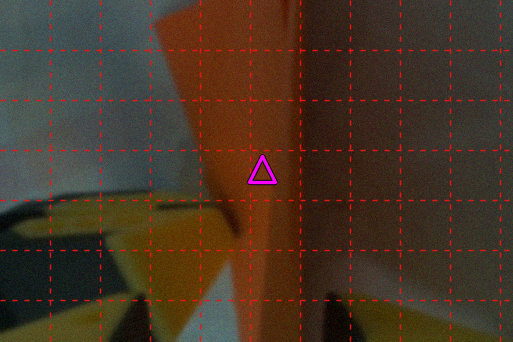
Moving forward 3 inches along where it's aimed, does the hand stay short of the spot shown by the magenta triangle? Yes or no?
No

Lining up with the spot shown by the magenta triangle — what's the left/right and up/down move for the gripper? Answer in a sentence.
Correction is 0.3 inches to the right and 0.6 inches up.

